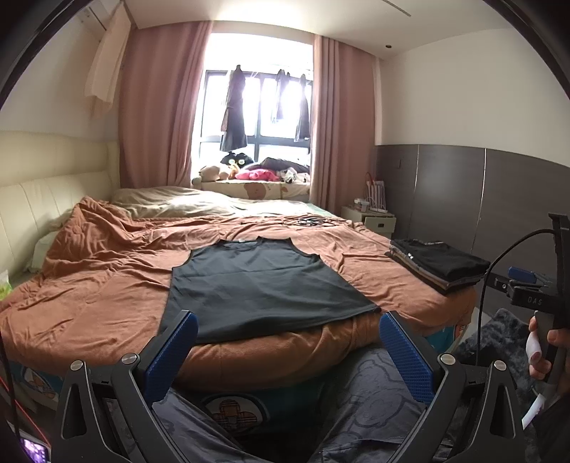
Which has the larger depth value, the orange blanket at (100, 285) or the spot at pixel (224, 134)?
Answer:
spot at pixel (224, 134)
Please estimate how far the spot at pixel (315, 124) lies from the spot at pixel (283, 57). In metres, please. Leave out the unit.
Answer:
1.01
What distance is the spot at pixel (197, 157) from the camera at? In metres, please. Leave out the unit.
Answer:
1.80
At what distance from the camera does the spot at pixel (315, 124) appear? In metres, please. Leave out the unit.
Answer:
1.77
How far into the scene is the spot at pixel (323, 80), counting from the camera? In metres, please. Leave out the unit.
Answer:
1.60
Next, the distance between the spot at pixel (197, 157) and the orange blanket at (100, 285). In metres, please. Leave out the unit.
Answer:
1.62
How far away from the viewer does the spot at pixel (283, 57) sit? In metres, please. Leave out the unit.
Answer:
1.74
